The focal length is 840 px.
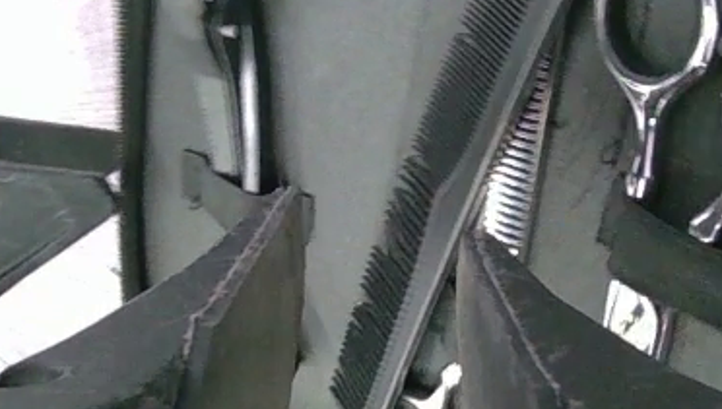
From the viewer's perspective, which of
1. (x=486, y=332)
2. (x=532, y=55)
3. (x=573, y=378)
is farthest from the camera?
(x=532, y=55)

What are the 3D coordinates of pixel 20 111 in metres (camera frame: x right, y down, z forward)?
(-0.192, -0.053, 0.475)

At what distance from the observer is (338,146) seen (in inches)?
8.58

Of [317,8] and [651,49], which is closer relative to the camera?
[651,49]

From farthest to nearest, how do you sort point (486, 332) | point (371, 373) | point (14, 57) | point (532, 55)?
point (14, 57) → point (371, 373) → point (532, 55) → point (486, 332)

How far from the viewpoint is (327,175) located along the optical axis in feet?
0.734

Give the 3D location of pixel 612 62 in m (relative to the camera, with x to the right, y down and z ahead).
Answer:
(0.045, -0.025, 0.147)

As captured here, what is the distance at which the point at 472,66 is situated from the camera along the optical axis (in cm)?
17.7

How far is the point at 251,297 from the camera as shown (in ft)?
0.409

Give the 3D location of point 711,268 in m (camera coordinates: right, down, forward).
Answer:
(0.058, 0.010, 0.138)

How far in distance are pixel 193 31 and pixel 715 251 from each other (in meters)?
0.137

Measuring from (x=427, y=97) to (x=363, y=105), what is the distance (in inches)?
0.87

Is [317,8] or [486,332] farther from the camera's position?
[317,8]

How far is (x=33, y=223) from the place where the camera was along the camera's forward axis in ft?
0.765

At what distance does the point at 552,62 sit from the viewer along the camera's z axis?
0.161m

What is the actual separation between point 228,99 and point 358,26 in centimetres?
4.2

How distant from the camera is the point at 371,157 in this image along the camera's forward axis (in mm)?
212

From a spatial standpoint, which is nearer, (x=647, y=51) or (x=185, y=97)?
(x=647, y=51)

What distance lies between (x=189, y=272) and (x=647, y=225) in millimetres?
80

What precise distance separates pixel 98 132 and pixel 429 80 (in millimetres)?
164

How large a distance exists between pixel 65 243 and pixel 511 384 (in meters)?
0.166

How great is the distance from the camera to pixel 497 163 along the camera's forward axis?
0.580 feet

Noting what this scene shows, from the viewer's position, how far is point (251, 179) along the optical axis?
0.751 feet
